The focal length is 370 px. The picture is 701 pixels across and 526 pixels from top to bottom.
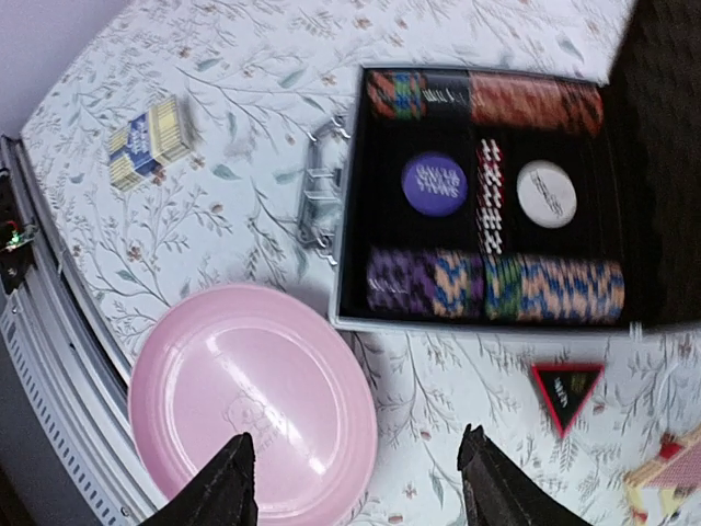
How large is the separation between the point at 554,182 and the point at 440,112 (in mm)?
100

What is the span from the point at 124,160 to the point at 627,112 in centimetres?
43.7

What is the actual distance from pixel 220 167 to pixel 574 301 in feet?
0.97

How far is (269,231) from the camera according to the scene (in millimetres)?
287

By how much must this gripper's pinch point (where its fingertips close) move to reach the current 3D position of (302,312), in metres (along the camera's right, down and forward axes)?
(-0.034, -0.018, 0.149)

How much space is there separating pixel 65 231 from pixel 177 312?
21.9 centimetres

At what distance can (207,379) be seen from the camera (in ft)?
0.86

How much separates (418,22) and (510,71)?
0.12 metres

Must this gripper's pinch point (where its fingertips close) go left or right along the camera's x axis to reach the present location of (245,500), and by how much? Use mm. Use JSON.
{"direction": "left", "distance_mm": 29}

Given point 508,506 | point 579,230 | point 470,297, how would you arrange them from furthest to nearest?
point 579,230 → point 470,297 → point 508,506

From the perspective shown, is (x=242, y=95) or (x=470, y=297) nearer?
(x=470, y=297)

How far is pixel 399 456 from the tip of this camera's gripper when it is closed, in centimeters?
16.9

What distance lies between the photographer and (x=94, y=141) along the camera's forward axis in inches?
13.94

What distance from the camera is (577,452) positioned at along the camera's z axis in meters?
0.21

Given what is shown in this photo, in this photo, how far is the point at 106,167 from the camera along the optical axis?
1.114ft

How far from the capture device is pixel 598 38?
0.28 metres

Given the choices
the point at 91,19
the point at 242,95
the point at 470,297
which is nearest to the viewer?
the point at 470,297

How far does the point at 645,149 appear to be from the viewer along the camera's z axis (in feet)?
0.63

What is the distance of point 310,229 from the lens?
11.04 inches

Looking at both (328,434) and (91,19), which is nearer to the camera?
(328,434)

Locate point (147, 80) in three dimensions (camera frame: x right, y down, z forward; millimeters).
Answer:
(-241, -211, 358)

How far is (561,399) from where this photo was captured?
0.22 m

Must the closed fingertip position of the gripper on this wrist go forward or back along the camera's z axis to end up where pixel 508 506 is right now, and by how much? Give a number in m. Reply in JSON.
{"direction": "back", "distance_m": 0.035}

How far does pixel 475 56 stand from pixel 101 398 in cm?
47.2

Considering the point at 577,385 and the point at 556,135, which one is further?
the point at 556,135

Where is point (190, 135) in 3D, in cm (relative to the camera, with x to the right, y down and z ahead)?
(-15.7, -12.1, 32.4)

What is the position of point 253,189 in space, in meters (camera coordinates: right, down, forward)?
(-0.082, -0.059, 0.298)
